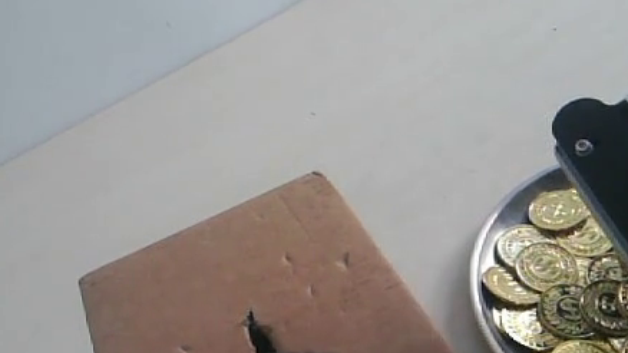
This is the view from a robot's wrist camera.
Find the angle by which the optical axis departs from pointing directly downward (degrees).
48°.

